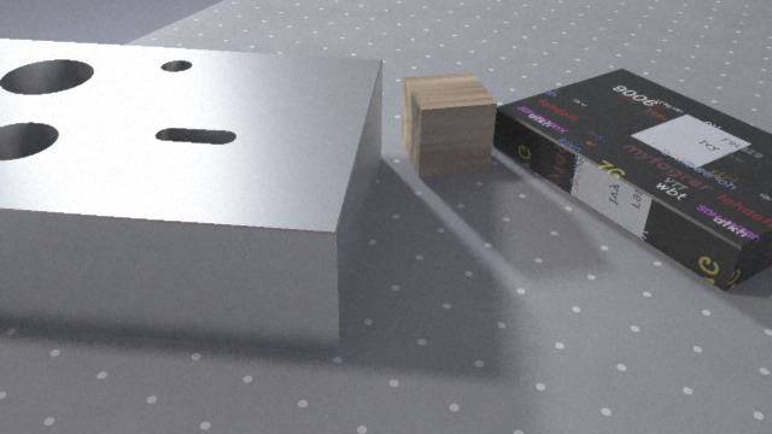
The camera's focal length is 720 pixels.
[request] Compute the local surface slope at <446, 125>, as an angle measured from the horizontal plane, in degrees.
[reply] 90°
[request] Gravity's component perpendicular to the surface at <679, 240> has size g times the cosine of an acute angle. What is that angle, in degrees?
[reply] 90°
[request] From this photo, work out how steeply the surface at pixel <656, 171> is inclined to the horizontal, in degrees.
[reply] 0°
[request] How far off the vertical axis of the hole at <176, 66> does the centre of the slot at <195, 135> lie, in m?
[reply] 0.058 m
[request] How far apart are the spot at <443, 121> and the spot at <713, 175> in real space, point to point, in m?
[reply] 0.102 m
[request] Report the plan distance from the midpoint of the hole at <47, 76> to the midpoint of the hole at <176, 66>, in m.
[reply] 0.046 m
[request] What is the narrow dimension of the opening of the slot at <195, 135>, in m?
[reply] 0.010 m
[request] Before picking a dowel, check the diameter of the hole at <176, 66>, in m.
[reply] 0.012 m
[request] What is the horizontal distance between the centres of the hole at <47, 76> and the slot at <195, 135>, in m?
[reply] 0.077 m
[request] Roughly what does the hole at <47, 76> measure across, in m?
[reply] 0.033 m
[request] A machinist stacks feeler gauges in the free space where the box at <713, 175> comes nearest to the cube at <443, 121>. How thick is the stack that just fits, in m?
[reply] 0.007 m
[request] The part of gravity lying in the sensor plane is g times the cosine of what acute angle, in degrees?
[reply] 35°
